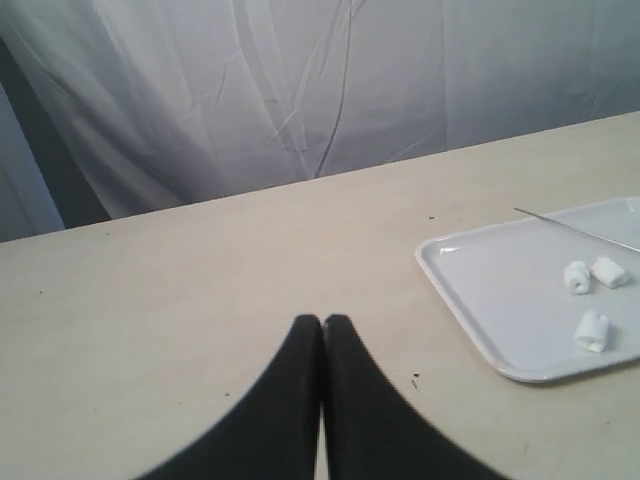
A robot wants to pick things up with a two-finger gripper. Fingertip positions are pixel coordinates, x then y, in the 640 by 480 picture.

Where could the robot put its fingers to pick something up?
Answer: [[561, 325], [624, 339]]

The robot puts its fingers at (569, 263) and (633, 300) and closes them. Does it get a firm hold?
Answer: No

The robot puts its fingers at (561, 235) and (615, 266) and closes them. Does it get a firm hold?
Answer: No

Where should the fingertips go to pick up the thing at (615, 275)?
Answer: [[575, 260], [639, 296]]

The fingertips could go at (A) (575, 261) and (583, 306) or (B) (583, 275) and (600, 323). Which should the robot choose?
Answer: A

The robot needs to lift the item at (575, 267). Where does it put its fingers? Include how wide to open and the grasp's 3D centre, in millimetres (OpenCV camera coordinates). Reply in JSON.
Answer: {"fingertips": [[566, 261], [587, 305]], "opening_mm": 62, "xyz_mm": [216, 54, 417]}

